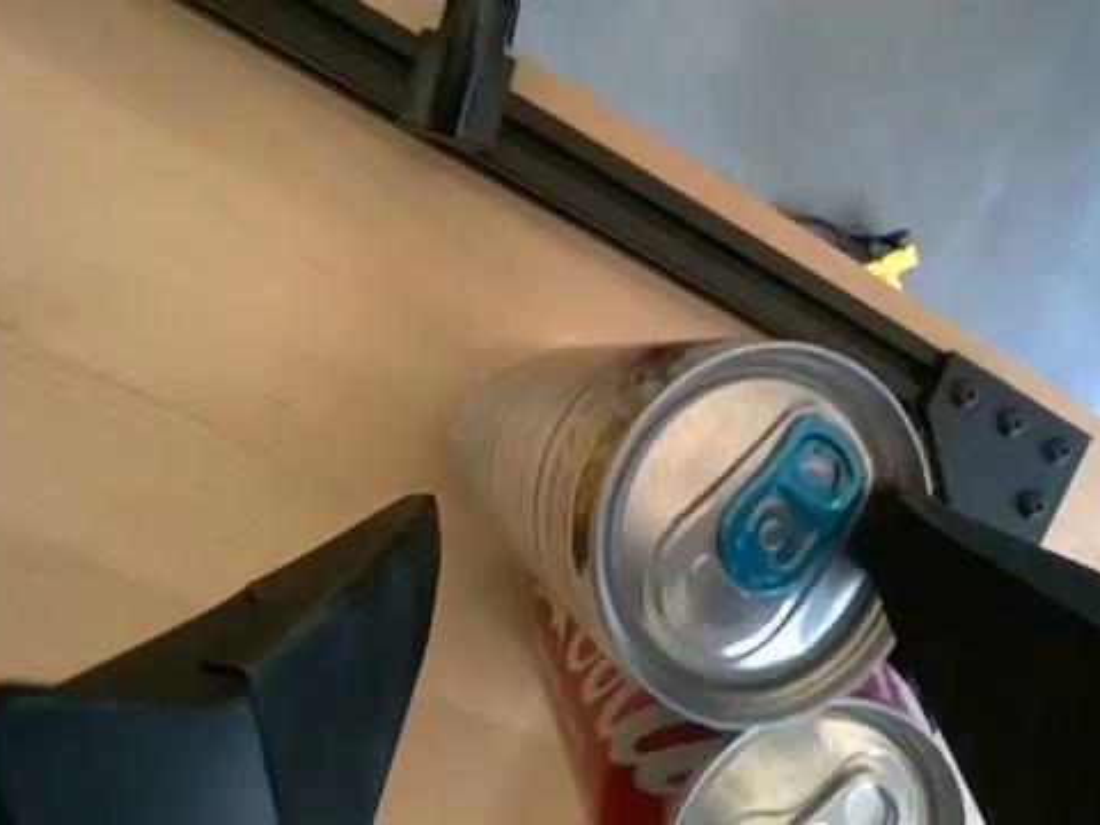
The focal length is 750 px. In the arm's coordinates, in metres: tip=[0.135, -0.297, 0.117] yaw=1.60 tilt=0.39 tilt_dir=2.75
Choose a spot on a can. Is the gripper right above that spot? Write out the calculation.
Can: at (677, 466)
Spot straight below the gripper: (663, 538)
Offset right in the picture ≈ 0.000 m
Offset up in the picture ≈ 0.011 m
Picture right, in the arm's axes = (cos(yaw), sin(yaw)) = (cos(1.60), sin(1.60)) = (-0.029, 1.000)
Picture up, in the arm's axes = (-sin(yaw), cos(yaw)) = (-1.000, -0.029)
Move = offset right * picture right + offset up * picture up = 0.000 * (-0.029, 1.000) + 0.011 * (-1.000, -0.029) = (-0.011, 0.000) m
Target = tip + move = (0.135, -0.297) + (-0.011, 0.000) = (0.124, -0.297) m
Distance to move = sqrt((-0.011)^2 + 0.000^2) = 0.011 m
Lined up (within 0.02 m)? 0.011 < 0.02, so yes
